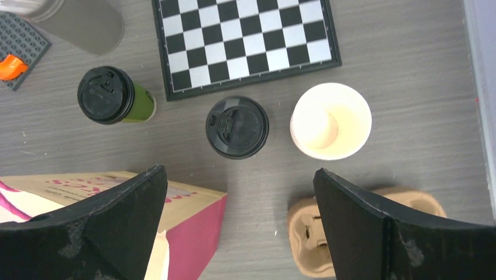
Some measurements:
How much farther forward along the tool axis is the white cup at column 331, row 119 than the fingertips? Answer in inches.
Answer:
Roughly 7.1 in.
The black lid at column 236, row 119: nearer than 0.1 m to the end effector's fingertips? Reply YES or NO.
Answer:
NO
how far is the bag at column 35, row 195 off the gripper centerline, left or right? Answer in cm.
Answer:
Maybe 17.8 cm to the left.
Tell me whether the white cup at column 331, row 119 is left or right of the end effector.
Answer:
Should be right.
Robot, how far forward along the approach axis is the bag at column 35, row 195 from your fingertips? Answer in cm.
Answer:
Something like 2.3 cm.
